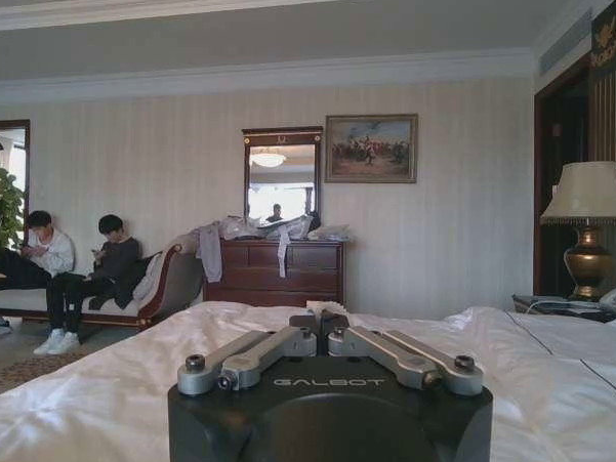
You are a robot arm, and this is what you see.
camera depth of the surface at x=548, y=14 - 2.89 m
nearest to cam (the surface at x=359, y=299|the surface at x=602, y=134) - the surface at x=602, y=134
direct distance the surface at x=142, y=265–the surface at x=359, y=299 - 1.91 m
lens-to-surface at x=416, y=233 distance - 3.56 m
